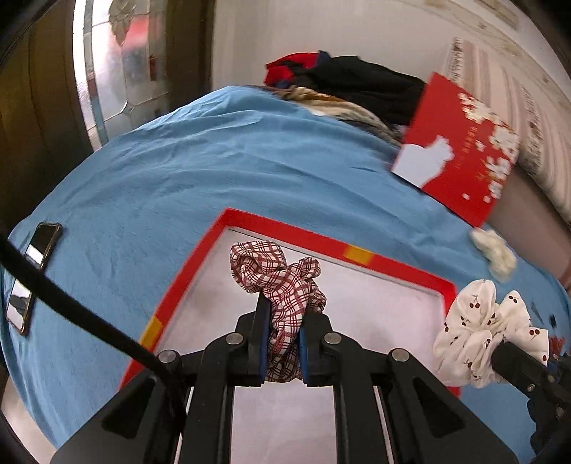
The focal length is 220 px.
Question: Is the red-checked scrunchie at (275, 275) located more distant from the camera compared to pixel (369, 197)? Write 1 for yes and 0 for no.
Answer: 0

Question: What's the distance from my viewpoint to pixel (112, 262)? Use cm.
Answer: About 17.5 centimeters.

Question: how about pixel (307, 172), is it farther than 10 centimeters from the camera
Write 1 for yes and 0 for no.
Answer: 1

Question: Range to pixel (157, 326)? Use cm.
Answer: About 13.3 centimeters.

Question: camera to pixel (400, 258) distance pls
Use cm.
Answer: About 23.1 centimeters.

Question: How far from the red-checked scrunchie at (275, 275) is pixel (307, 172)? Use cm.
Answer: About 23.4 centimeters.

